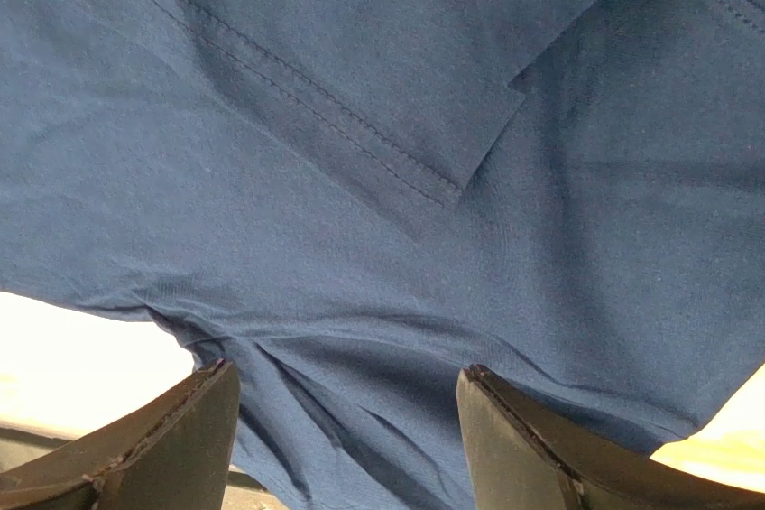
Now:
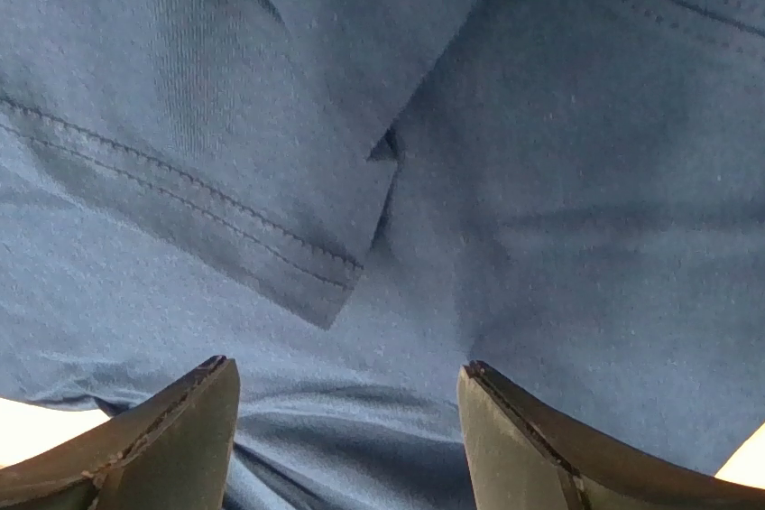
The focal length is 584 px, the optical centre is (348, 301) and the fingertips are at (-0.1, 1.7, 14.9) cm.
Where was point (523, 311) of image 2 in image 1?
[574, 250]
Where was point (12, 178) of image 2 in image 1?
[153, 74]
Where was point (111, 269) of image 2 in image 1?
[215, 175]
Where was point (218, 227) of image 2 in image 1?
[341, 140]
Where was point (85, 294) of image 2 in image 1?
[178, 199]
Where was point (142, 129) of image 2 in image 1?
[296, 43]
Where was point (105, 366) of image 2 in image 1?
[169, 277]
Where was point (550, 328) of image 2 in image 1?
[591, 268]
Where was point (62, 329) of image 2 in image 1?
[141, 234]
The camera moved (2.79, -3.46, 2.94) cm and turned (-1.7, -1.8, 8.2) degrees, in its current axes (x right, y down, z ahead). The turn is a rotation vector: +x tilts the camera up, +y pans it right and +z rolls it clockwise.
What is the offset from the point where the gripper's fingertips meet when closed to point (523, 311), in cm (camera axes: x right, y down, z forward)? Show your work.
In image 1: (574, 250)
Lens distortion: small
Without the rotation = (574, 250) rotated by (1.7, 1.8, -8.2) degrees = (585, 198)
Shift in y = 198 - 311 = -113 px
Pixels from centre = 198 - 301 = -103 px
Depth = (focal length · move down - pixels from centre · move ahead) / shift = (584 · (-3.46) - (-103) · 2.94) / (-113) = (-2020.64 - (-302.82)) / (-113) = -1717.82 / (-113) = 15.2 cm
Right of the camera = (x - centre x) · depth / focal length = (523 - 348) · 15.2 / 584 = 4.6 cm
Down from the camera = (y - centre y) · depth / focal length = (311 - 301) · 15.2 / 584 = 0.3 cm
From the fingertips = (right, down, depth) - fingertips = (4.6, 0.3, 15.2) - (-0.1, 1.7, 14.9) = (4.7, -1.4, 0.3) cm
Between the fingers? maybe
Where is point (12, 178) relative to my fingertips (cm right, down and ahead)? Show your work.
In image 1: (153, 74)
Lens distortion: small
Without the rotation = (153, 74) rotated by (1.7, 1.8, -8.2) degrees = (140, 85)
Shift in x = 140 - 12 = 128 px
Pixels from centre = 140 - 348 = -208 px
Depth = (focal length · move right - pixels from centre · move ahead) / shift = (584 · 2.79 - (-208) · 2.94) / 128 = (1629.36 - (-611.52)) / 128 = 2240.88 / 128 = 17.5 cm
Right of the camera = (x - centre x) · depth / focal length = (12 - 348) · 17.5 / 584 = -10.1 cm
Down from the camera = (y - centre y) · depth / focal length = (178 - 301) · 17.5 / 584 = -3.7 cm
From the fingertips = (right, down, depth) - fingertips = (-10.1, -3.7, 17.5) - (-0.1, 1.7, 14.9) = (-10.0, -5.4, 2.6) cm
Between the fingers? no
